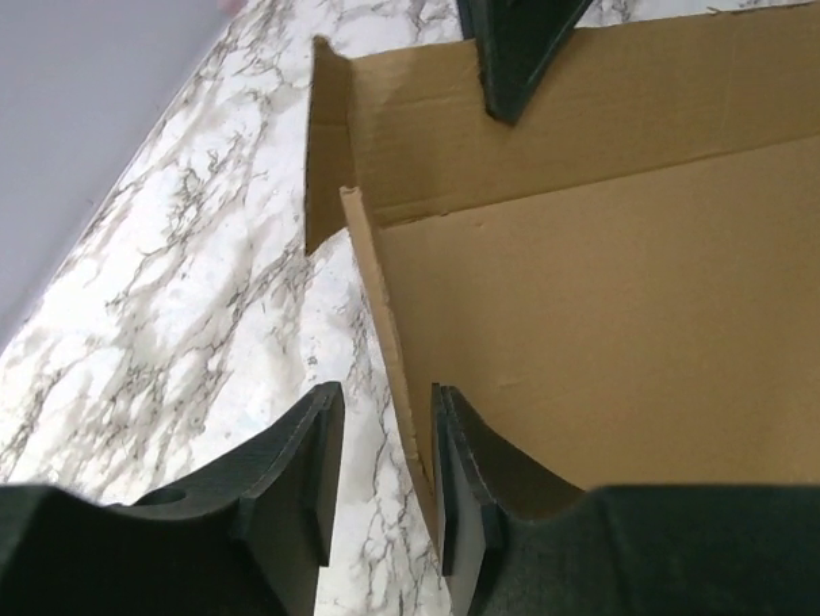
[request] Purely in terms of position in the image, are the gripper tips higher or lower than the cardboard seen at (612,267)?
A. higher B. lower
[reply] B
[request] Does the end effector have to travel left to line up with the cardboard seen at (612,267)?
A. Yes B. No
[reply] B
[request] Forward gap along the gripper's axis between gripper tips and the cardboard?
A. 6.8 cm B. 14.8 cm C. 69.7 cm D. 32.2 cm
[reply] A
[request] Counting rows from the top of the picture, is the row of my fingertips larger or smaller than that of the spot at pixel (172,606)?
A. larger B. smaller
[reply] B
